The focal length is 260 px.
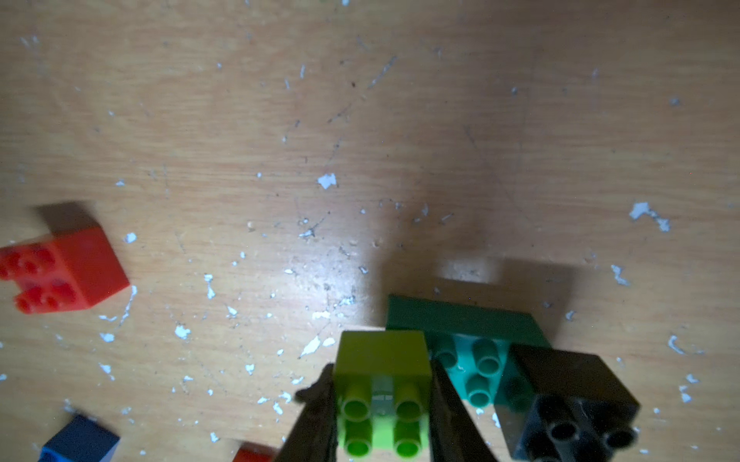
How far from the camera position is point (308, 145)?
0.100 meters

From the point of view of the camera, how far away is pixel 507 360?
93mm

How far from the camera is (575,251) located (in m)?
0.101

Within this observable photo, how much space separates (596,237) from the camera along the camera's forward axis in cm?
9.9

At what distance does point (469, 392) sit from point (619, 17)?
0.406ft

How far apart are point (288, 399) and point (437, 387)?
110 millimetres

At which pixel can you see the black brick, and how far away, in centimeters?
(572,392), 7.5 centimeters

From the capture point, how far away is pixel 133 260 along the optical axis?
12.8cm

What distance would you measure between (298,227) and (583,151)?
0.110 metres

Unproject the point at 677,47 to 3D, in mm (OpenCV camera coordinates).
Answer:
(92, -51, 78)

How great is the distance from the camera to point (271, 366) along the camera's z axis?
0.140m

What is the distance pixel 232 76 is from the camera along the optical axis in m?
0.095

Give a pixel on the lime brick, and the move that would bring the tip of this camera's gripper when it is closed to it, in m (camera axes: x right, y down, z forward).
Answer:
[382,356], offset (0.002, -0.012, -0.012)

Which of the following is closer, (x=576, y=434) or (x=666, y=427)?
(x=576, y=434)

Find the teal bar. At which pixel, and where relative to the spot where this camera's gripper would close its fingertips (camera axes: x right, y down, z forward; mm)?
[461,320], offset (34, -17, 9)

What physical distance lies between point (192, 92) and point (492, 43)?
0.109 m

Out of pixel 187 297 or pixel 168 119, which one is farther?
pixel 187 297

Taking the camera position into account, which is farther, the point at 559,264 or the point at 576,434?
the point at 559,264

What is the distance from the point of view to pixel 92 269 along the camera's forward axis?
0.392 ft

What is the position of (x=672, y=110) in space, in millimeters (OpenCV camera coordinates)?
(96, -36, 83)
